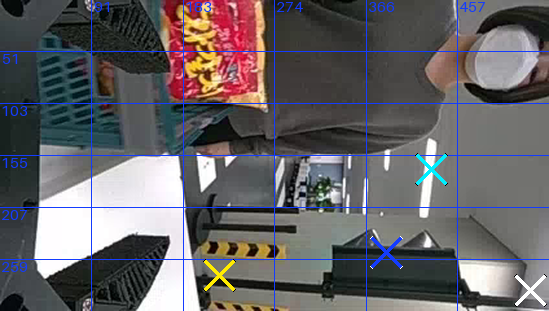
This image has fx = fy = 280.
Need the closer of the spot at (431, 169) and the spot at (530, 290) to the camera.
The spot at (530, 290).
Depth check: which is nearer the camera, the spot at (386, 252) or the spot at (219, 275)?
The spot at (386, 252).
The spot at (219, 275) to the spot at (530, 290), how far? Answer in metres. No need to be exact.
2.6 m.
